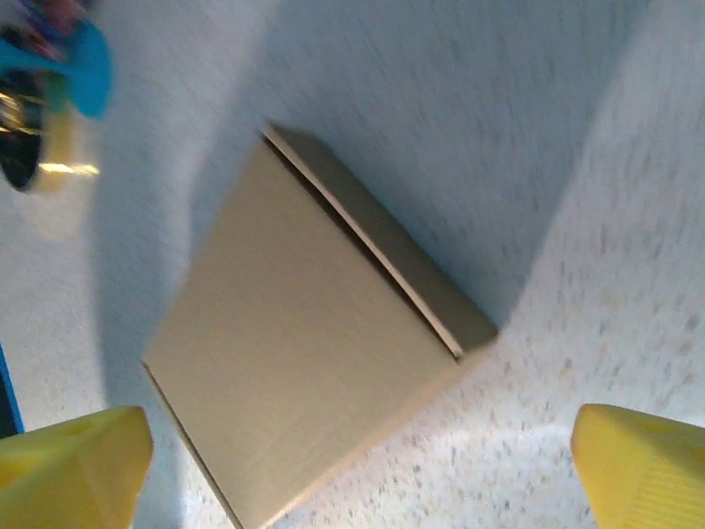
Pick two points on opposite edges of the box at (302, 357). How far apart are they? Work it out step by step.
Actual size ≈ 13.9 cm
Endpoints: (202, 250), (380, 440)
Apparent size = √((380 − 202)² + (440 − 250)²) = 260 px
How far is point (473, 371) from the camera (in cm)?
20.7
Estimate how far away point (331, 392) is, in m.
0.20
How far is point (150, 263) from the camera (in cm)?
35.4
